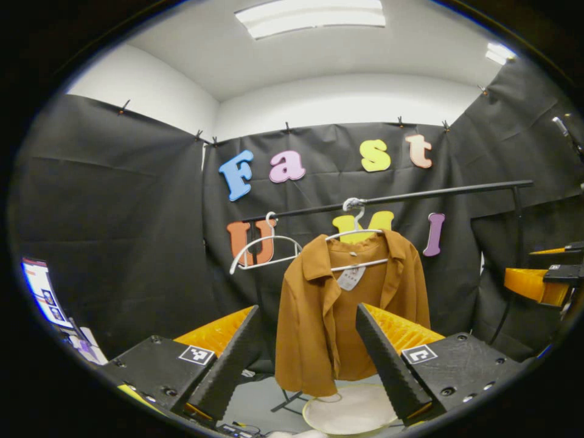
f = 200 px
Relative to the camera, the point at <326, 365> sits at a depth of 0.34 meters.
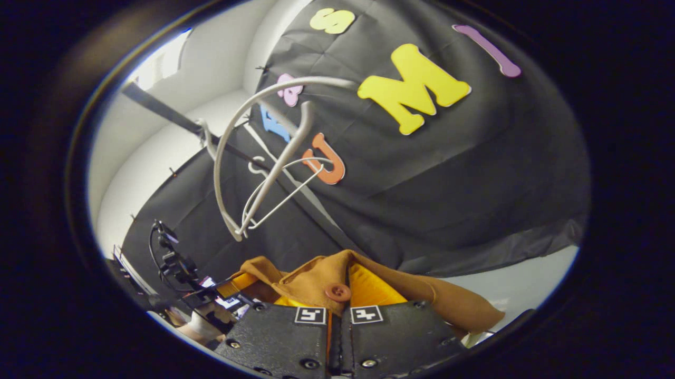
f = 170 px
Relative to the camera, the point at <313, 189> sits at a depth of 1.11 meters.
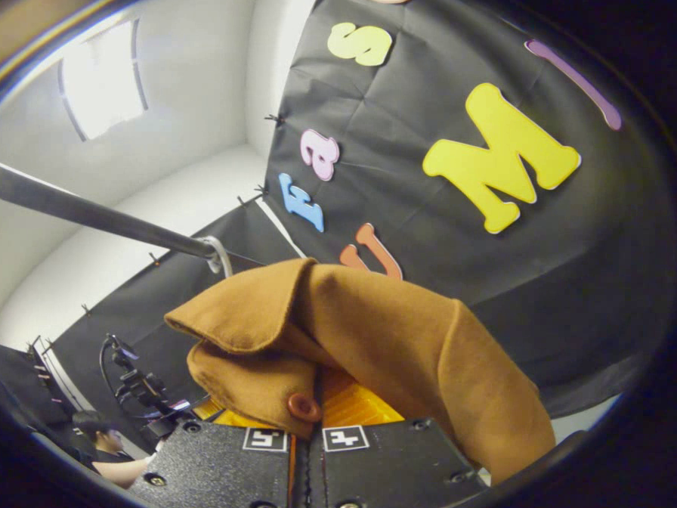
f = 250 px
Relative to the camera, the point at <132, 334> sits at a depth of 0.88 meters.
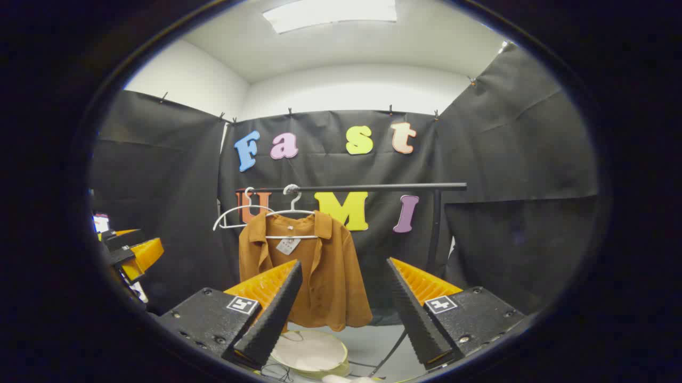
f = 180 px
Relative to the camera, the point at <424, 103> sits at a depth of 1.42 meters.
